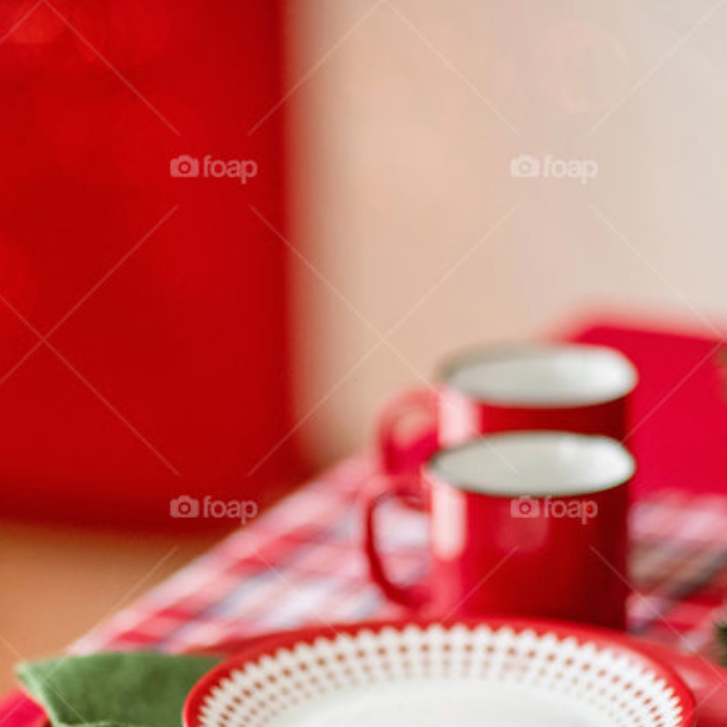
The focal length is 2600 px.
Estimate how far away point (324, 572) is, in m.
1.182
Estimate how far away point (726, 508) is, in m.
1.233
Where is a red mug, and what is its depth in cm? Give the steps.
Location: (516, 526)
Edges: (363, 533), (625, 523)
Span in the image = sqrt((625 - 363)^2 + (533 - 523)^2) = 262 px
Physical span ≈ 10.7 cm
Depth = focal length * physical span / span in the image = 2600 * 10.7 / 262 = 106.2 cm
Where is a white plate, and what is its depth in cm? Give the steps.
Location: (438, 719)
Edges: (186, 722), (690, 715)
Span in the image = sqrt((690 - 186)^2 + (722 - 715)^2) = 504 px
Physical span ≈ 18.7 cm
Depth = focal length * physical span / span in the image = 2600 * 18.7 / 504 = 96.5 cm
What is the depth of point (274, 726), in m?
0.967
